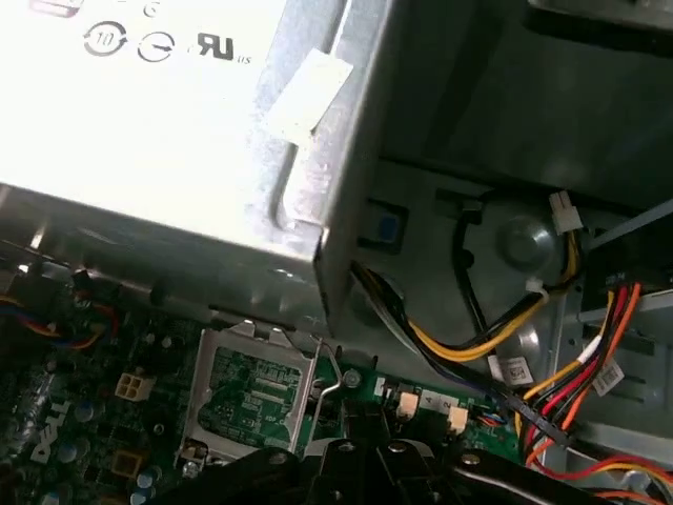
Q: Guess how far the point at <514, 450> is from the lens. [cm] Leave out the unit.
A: 17.9
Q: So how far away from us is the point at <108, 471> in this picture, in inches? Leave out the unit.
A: 7.0
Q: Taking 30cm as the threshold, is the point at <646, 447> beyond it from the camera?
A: Nope.
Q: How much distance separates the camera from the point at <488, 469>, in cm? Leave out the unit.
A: 10.0
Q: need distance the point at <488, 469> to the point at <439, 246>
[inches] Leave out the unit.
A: 5.0
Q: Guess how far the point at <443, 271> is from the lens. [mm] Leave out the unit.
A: 209
